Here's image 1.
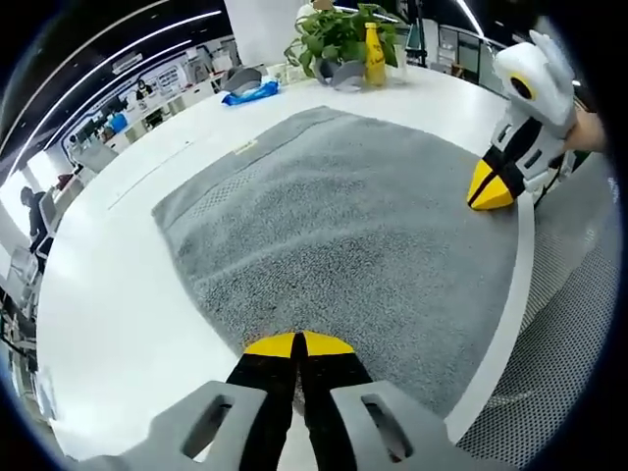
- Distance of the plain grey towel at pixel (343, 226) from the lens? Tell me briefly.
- Estimated at 0.165 m.
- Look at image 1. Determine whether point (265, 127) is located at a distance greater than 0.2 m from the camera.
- yes
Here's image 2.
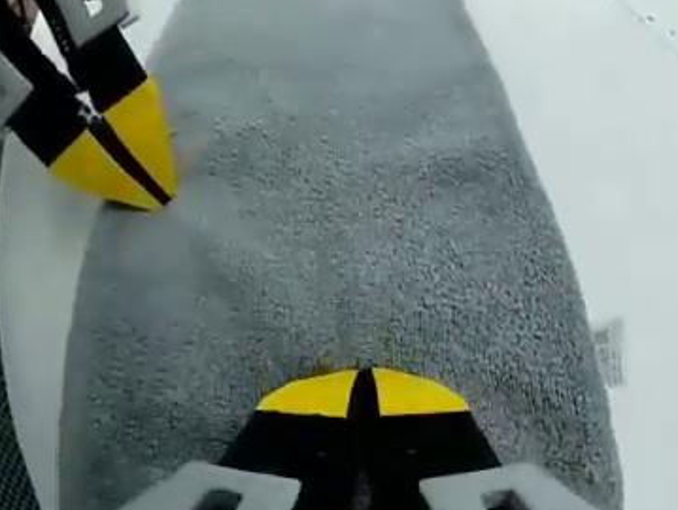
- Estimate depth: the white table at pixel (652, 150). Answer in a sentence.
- The depth is 0.185 m.
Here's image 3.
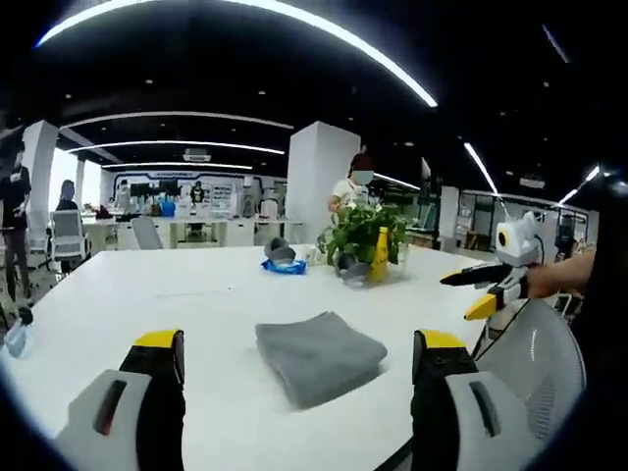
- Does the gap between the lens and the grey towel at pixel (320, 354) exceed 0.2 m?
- yes
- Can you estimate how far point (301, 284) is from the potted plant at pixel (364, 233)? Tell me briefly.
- Just about 0.301 m.
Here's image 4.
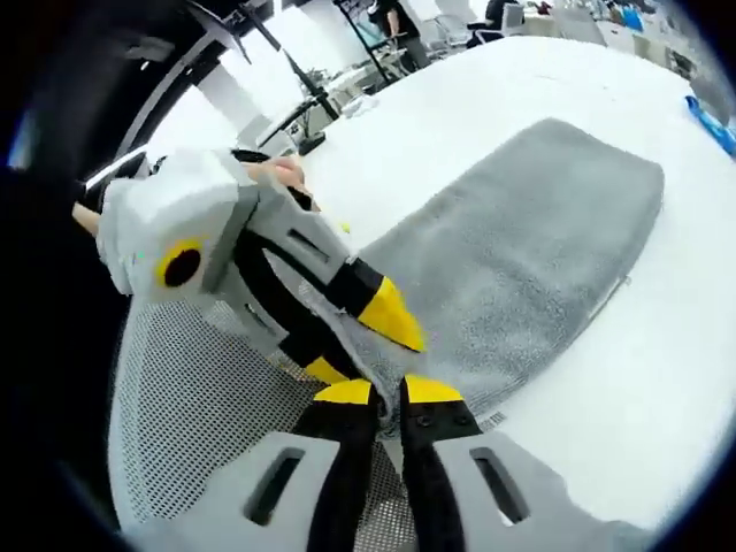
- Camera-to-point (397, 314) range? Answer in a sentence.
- Its depth is about 0.139 m.
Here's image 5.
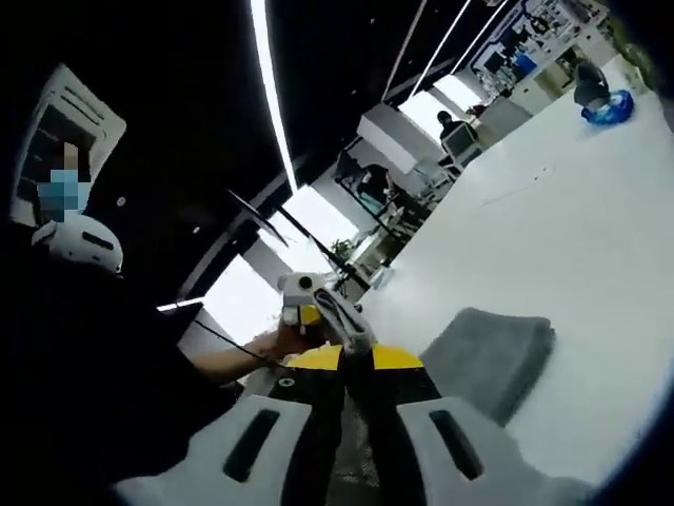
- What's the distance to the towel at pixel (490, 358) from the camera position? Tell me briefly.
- 0.196 m, roughly.
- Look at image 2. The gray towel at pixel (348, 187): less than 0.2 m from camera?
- yes
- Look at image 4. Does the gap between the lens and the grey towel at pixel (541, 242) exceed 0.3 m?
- no
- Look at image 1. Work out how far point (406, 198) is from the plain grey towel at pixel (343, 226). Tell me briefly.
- Somewhere around 0.070 m.
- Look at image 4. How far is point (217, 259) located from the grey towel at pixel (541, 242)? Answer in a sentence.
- I'd say 0.221 m.
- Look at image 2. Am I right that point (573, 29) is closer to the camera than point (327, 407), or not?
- no
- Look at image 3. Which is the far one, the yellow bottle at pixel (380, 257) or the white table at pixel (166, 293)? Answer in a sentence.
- The yellow bottle is farther.
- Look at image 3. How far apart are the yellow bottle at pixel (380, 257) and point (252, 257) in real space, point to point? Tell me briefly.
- Best guess: 0.584 m.
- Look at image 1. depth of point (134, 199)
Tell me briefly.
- Roughly 0.270 m.
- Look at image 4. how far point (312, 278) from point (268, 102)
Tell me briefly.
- About 4.657 m, straight-line.
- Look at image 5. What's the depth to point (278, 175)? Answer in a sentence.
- Its depth is about 4.161 m.
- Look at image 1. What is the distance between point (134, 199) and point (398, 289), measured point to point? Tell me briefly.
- approx 0.406 m
